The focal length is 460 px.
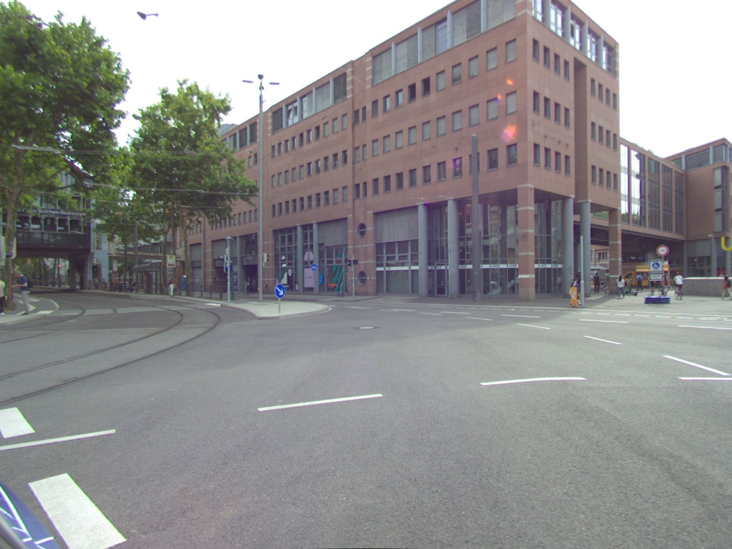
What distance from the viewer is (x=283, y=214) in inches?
1908

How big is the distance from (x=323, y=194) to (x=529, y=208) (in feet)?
69.6

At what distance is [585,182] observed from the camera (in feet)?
108

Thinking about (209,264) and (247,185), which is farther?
(209,264)

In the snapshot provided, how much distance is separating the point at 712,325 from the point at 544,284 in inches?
839

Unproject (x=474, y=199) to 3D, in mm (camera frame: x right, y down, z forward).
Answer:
(6702, -4517, 28139)

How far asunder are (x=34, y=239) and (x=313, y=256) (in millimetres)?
35788

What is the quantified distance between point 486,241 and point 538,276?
4601mm

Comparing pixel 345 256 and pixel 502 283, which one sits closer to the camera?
pixel 502 283

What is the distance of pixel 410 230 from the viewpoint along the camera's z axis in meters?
34.8

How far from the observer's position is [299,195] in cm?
4604

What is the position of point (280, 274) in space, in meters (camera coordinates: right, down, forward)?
(-9.21, -0.04, 49.41)

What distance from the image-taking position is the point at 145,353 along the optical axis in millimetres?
10022

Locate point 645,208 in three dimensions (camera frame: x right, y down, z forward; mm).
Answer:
(35412, -8132, 57474)

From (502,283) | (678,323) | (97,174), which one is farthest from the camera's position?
(502,283)

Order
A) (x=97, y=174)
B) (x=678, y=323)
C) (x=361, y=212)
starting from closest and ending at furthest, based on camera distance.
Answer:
(x=678, y=323)
(x=97, y=174)
(x=361, y=212)

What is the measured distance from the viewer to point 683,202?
2701 inches

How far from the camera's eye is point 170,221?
137 feet

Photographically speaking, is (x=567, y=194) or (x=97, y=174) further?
(x=567, y=194)

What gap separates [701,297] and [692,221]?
4045 centimetres

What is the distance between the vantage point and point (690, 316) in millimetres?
18495

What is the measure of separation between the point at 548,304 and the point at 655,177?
57.4 meters

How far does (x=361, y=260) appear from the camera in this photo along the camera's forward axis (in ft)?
128
